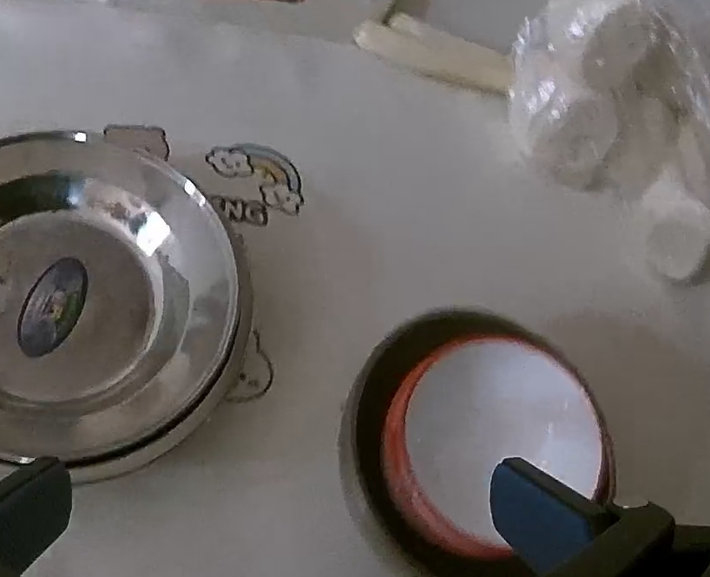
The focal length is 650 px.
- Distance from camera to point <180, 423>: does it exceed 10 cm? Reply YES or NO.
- YES
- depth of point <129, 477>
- 24.8 cm
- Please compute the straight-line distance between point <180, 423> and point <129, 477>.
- 3.8 cm
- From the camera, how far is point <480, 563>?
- 22.6 cm
